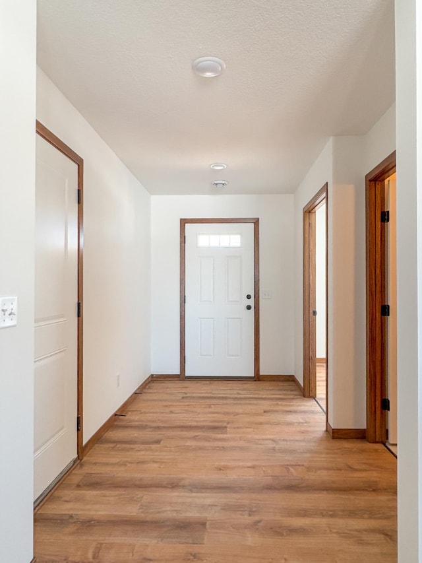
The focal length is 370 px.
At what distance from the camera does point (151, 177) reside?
402cm

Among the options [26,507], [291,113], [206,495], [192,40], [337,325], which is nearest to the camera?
[26,507]

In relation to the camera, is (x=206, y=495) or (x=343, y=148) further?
(x=343, y=148)

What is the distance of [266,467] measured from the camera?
2.42 meters

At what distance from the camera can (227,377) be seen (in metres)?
4.78

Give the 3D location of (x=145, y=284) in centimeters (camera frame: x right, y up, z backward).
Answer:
(-81, -3, -451)

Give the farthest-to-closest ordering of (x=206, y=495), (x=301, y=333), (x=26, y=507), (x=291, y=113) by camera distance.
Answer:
1. (x=301, y=333)
2. (x=291, y=113)
3. (x=206, y=495)
4. (x=26, y=507)

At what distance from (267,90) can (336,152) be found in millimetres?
1010

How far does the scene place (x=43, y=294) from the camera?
205 cm

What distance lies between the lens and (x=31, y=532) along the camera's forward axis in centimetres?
151

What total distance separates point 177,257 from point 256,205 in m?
1.25

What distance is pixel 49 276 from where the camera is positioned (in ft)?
6.95

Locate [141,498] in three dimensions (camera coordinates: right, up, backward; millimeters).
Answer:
(-391, -1220, -2055)

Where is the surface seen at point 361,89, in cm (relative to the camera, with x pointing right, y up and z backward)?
(90, 115, -219)

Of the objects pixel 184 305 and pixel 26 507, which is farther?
pixel 184 305

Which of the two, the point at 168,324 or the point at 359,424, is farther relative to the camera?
the point at 168,324

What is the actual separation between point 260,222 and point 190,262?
3.50 feet

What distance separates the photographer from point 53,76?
2.05 metres

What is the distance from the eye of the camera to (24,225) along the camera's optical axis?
4.79 ft

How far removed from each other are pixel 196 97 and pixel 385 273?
6.17 ft

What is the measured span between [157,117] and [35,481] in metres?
2.34

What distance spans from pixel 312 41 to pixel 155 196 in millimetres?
3316

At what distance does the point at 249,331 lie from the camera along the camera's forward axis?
4.79m
